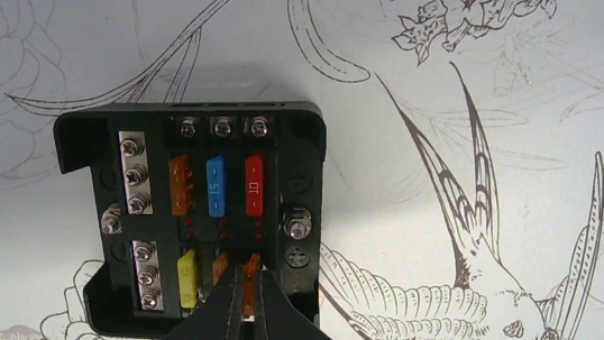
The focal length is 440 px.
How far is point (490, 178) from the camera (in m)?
0.164
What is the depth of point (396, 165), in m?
0.166
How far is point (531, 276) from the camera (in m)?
0.176
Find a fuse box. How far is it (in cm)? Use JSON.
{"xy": [194, 218], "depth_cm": 15.3}
